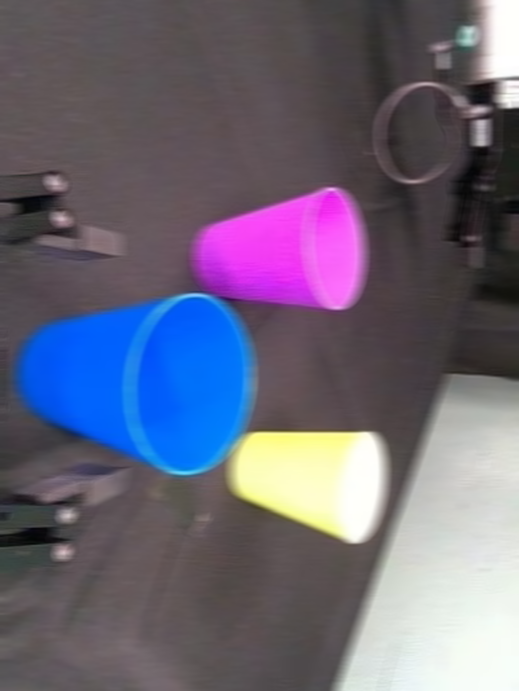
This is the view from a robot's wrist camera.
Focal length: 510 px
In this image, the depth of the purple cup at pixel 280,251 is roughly 9.9 inches.
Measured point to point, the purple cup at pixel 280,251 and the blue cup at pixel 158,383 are 3.4 inches apart.
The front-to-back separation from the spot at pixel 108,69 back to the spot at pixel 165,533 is 1.7 inches.
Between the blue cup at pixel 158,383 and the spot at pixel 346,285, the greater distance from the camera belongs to the spot at pixel 346,285.
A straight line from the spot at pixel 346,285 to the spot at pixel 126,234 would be 4.8 inches long.
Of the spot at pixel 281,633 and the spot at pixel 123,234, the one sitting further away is the spot at pixel 281,633.
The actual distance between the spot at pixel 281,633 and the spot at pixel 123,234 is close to 12.3 inches.
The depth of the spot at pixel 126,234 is 10.0 inches.
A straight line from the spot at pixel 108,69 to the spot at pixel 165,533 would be 9.5 inches long.
